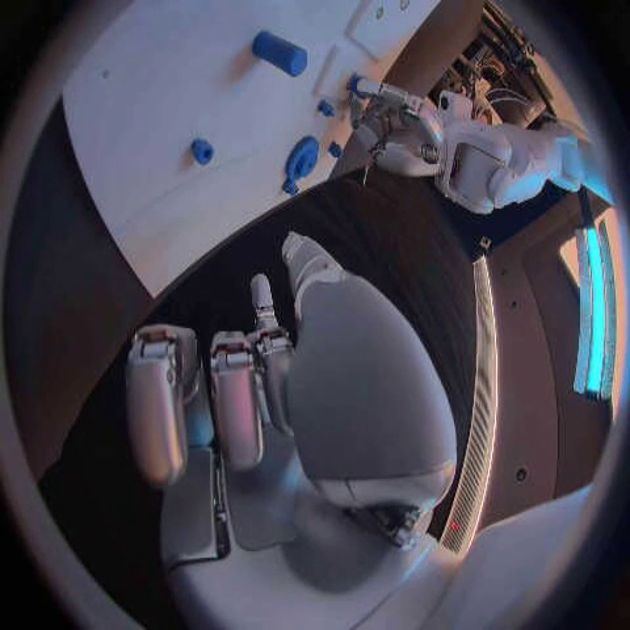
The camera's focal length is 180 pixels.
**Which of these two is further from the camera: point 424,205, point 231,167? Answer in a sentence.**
Depth comparison of point 424,205 and point 231,167: the farther is point 424,205.

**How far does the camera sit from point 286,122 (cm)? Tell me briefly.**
Along the camera's viewing axis, point 286,122 is 15.2 cm out.

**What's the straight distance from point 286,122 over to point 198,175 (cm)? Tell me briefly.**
The straight-line distance between point 286,122 and point 198,175 is 10.8 cm.

